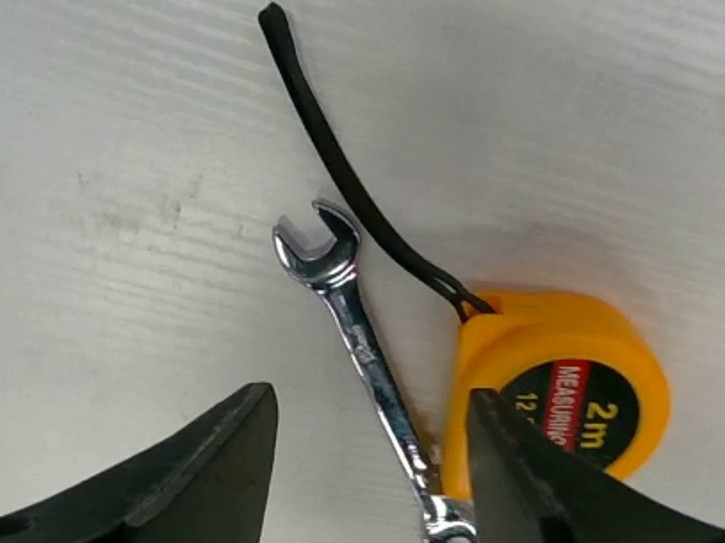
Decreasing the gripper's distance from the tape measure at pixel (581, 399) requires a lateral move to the right.
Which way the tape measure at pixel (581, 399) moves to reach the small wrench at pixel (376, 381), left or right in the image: left.
